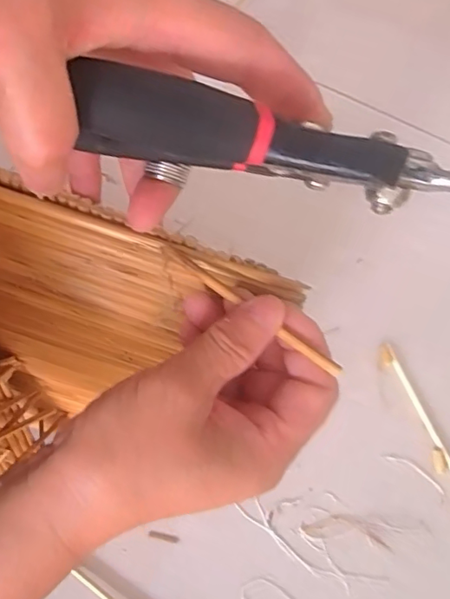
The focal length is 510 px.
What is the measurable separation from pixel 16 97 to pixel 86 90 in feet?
0.080

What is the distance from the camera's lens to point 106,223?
0.738 ft

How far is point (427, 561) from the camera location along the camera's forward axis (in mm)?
593

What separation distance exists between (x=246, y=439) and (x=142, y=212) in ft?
0.325

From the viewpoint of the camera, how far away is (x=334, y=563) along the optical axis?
1.881 ft

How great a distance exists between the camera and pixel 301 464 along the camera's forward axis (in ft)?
2.020

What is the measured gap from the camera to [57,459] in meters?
0.178

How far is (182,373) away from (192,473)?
3.6cm

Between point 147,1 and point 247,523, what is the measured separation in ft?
1.786

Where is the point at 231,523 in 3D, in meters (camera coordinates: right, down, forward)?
(0.004, 0.257, 0.573)

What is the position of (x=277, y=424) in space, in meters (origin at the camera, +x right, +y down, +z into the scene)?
(0.018, 0.048, 0.198)

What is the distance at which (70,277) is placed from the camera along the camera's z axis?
0.867 ft

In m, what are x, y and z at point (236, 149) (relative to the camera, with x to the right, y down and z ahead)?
(0.001, -0.045, 0.168)

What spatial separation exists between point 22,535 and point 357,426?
52.6 centimetres

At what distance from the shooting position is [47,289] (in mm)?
282

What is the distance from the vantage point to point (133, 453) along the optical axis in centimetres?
17.5

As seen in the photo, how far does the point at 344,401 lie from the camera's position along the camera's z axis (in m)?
0.652
